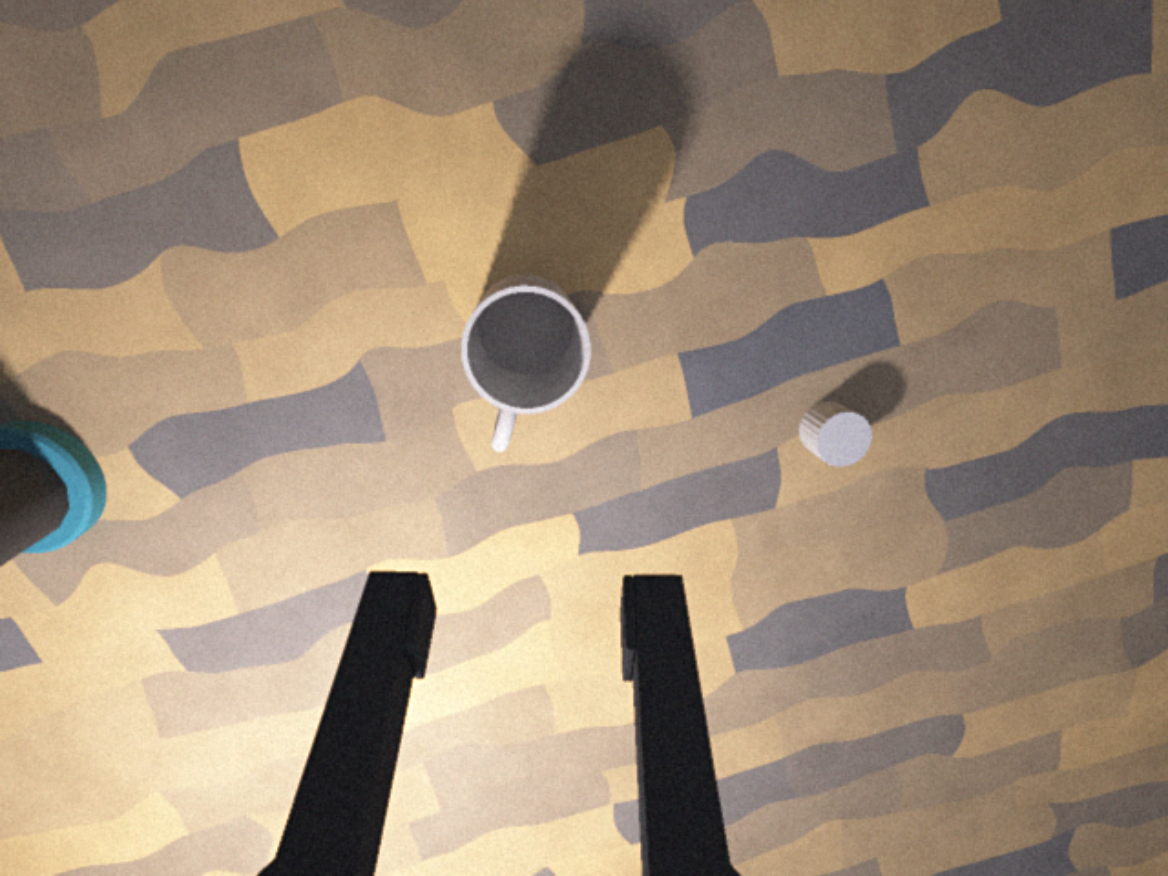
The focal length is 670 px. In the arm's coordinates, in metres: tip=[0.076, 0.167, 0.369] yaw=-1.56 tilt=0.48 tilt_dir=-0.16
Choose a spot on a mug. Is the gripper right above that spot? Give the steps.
Mug: pixel (524, 349)
Where the gripper would land: (523, 332)
Error right in the picture ~ 0.000 m
Error up in the picture ~ -0.012 m
Picture right, in the arm's axes = (cos(yaw), sin(yaw)) = (cos(-1.56), sin(-1.56)) = (0.011, -1.000)
Picture up, in the arm's axes = (-sin(yaw), cos(yaw)) = (1.000, 0.011)
Move = error right * picture right + error up * picture up = 0.000 * (0.011, -1.000) + (-0.012) * (1.000, 0.011) = (-0.012, 0.000) m
Target = tip + move = (0.076, 0.167) + (-0.012, 0.000) = (0.064, 0.167) m
Distance to move = sqrt((-0.012)**2 + 0.000**2) = 0.012 m
Lined up (within 0.02 m)? 0.012 < 0.02, so yes
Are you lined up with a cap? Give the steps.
Cap: pixel (834, 433)
Where the gripper would land: (523, 332)
Error right in the picture ~ 0.216 m
Error up in the picture ~ -0.066 m
Picture right, in the arm's axes = (cos(yaw), sin(yaw)) = (cos(-1.56), sin(-1.56)) = (0.011, -1.000)
Picture up, in the arm's axes = (-sin(yaw), cos(yaw)) = (1.000, 0.011)
Move = error right * picture right + error up * picture up = 0.216 * (0.011, -1.000) + (-0.066) * (1.000, 0.011) = (-0.064, -0.217) m
Target = tip + move = (0.076, 0.167) + (-0.064, -0.217) = (0.012, -0.050) m
Distance to move = sqrt((-0.064)**2 + (-0.217)**2) = 0.226 m
Lined up (within 0.02 m)? 0.226 >= 0.02, so no
